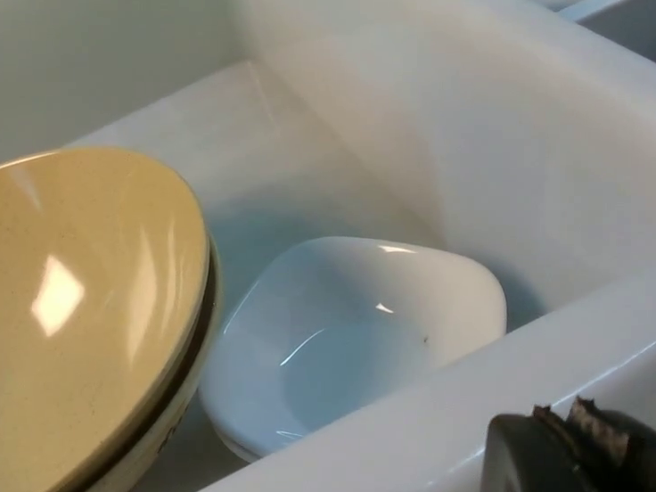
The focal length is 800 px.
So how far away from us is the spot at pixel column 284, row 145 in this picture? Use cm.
59
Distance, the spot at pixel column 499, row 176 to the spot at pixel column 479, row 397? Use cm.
19
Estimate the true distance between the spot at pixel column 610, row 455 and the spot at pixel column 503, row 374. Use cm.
11
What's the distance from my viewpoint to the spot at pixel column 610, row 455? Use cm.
10
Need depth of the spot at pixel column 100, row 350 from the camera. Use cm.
44
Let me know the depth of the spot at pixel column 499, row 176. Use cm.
39
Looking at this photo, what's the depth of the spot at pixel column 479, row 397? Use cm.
21
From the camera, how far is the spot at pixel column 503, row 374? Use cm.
22
